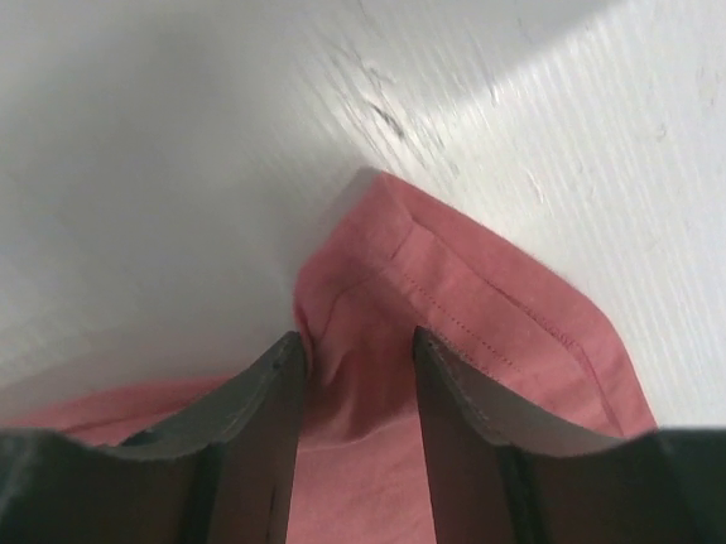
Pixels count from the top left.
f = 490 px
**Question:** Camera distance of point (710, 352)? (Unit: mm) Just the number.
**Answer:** 183

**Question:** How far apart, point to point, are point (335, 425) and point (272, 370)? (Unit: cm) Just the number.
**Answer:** 6.3

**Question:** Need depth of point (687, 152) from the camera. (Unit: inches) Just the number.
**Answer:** 6.0

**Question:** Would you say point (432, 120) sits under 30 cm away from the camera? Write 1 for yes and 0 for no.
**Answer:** 1

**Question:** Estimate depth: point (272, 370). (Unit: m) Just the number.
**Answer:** 0.108

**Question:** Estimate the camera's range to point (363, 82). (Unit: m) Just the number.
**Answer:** 0.129

